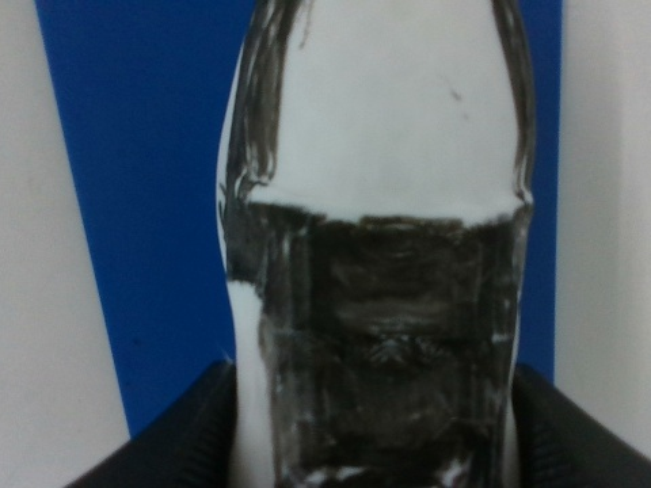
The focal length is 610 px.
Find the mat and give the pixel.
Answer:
(134, 176)

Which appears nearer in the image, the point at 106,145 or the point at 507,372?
the point at 507,372

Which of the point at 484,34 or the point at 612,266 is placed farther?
the point at 612,266

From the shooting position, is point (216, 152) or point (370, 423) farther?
point (216, 152)

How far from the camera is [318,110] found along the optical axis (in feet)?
0.277

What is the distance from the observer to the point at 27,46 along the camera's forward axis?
0.458 feet

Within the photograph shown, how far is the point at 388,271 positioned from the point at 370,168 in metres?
0.014

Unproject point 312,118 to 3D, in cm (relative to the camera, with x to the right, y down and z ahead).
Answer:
(-0.2, -1.7, 8.4)

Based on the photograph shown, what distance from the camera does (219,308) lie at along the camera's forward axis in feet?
0.508

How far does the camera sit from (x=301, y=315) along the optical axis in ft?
0.271

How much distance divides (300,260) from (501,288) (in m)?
0.064

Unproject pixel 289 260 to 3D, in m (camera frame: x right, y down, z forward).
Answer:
(-0.005, 0.002, 0.083)

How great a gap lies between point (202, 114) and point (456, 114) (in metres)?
0.076

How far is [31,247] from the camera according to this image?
0.493 feet

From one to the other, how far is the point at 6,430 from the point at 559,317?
0.148m

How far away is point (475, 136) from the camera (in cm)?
8.6

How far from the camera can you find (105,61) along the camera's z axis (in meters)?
0.140

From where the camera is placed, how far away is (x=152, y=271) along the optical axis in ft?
0.501

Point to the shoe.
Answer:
[376, 149]
